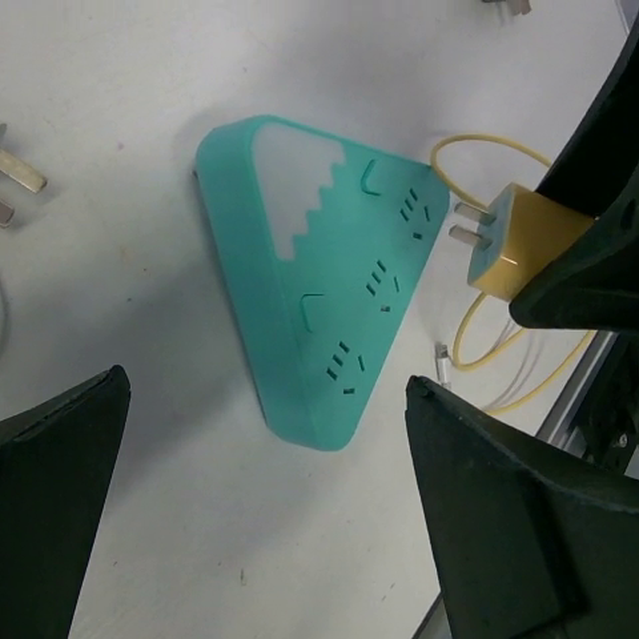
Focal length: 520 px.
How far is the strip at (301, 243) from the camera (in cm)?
21.2
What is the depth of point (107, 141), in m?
0.199
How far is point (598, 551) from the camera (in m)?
0.057
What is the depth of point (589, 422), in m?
0.371
